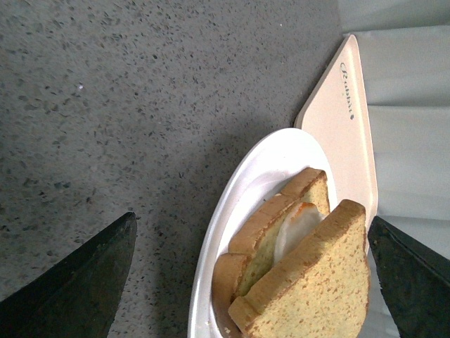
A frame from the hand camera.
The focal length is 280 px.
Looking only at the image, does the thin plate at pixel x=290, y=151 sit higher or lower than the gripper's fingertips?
Higher.

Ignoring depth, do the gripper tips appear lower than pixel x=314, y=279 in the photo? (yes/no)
No.

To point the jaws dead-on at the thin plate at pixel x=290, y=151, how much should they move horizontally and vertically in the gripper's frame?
1.6 in right, 0.9 in down.

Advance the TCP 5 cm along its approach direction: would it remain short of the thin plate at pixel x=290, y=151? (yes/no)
Yes.

